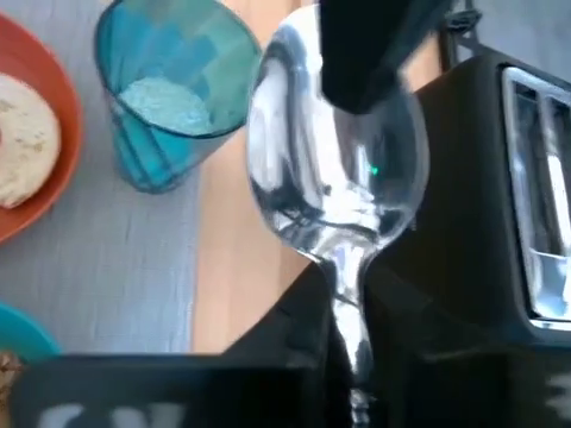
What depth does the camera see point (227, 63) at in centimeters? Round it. Roughly 24 centimeters from the viewpoint.
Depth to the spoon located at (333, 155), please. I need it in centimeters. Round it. It's 10 centimeters away.
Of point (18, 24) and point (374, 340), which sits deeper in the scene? Point (18, 24) is further.
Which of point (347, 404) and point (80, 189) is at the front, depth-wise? The nearer one is point (347, 404).
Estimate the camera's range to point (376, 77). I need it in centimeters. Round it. Its depth is about 9 centimeters.
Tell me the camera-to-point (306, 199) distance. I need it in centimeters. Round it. Somewhere near 10 centimeters.
